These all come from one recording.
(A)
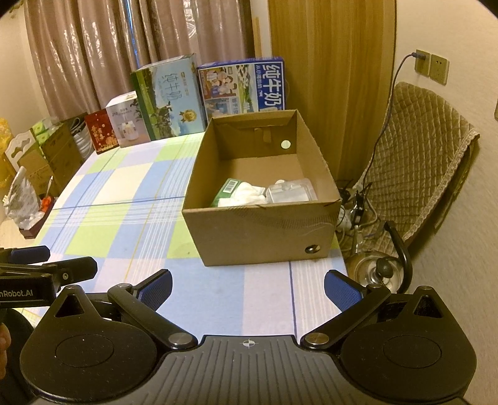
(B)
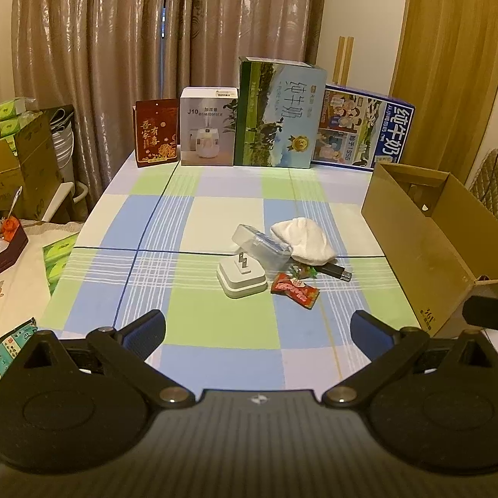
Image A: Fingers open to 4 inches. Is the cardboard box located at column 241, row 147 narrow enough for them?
no
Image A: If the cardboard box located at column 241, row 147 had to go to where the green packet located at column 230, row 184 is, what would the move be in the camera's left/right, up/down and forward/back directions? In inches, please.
0.6 inches to the left, then 4.7 inches down, then 5.6 inches back
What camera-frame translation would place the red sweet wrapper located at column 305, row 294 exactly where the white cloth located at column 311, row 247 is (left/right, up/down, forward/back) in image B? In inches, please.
0.7 inches to the right, then 2.7 inches up, then 1.7 inches forward
